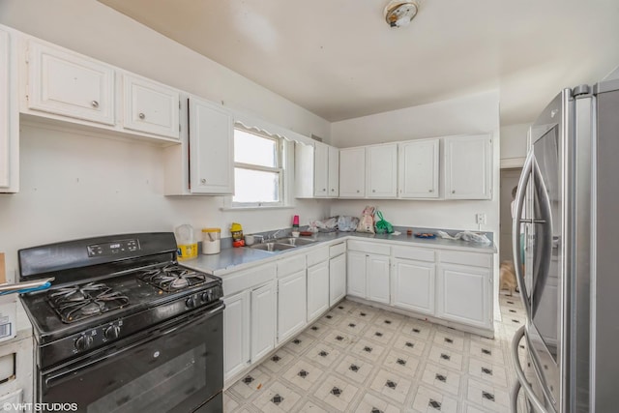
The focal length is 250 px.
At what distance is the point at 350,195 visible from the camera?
3.69m

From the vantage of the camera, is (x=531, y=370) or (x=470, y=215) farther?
(x=470, y=215)

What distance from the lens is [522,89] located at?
292 cm

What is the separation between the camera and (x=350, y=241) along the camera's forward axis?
3309mm

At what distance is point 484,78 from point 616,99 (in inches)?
96.1

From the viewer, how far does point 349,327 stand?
8.96 feet

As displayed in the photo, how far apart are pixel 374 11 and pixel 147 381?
2.52 m

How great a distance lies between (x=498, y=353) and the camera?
2.31 metres

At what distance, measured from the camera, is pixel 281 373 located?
2.02m

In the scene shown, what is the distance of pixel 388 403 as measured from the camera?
5.70ft

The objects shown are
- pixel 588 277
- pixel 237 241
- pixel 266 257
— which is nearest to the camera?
pixel 588 277

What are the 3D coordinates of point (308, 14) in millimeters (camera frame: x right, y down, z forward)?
(-10, -1336, 1761)

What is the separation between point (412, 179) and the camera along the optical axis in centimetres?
319

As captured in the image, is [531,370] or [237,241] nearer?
[531,370]

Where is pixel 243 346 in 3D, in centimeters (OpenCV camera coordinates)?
(-50, 105, 190)

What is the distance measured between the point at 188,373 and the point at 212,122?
169 cm

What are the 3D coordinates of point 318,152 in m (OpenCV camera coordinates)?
(0.12, -0.73, 3.40)

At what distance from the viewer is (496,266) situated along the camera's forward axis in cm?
286

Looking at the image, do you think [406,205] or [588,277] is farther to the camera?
[406,205]

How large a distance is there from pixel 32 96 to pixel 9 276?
947mm

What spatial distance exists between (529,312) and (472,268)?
166cm

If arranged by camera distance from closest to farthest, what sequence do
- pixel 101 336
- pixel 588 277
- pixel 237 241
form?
pixel 588 277 → pixel 101 336 → pixel 237 241

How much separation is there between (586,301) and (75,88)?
2.30 m
